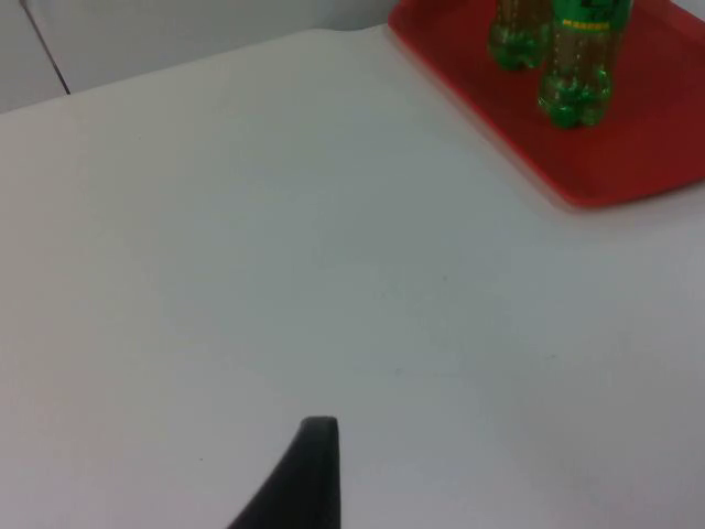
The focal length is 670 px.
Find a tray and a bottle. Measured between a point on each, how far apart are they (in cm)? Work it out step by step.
Tray: at (617, 177), depth: about 54.9 cm
Bottle: at (573, 77), depth: about 56.9 cm
Gap in the image plane: about 9.2 cm
Depth gap = 56.9 - 54.9 = 2.0 cm
Straight-line distance = sqrt(gap in the image plane^2 + depth gap^2) = sqrt(9.2^2 + 2.0^2) = 9.4 cm
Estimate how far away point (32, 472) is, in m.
0.430
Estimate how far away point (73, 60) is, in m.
0.682
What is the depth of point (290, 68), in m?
0.700
